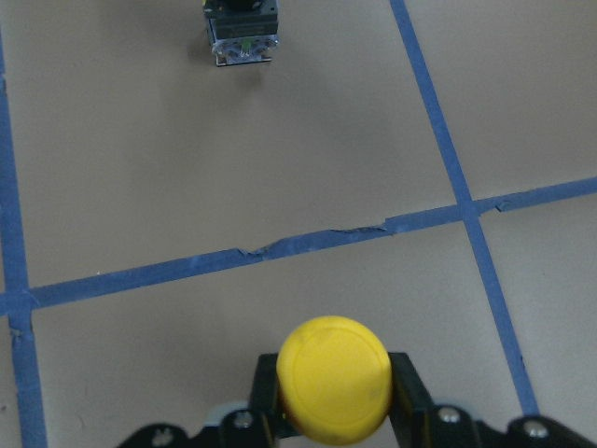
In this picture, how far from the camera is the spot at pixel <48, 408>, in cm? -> It's about 19.4cm away.
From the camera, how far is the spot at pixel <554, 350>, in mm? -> It's 242mm away.
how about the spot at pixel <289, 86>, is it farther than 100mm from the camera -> yes
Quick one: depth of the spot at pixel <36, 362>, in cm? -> Approximately 19.7cm.
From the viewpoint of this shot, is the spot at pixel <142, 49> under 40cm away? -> yes
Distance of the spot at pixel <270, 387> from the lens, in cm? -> About 13.3cm.
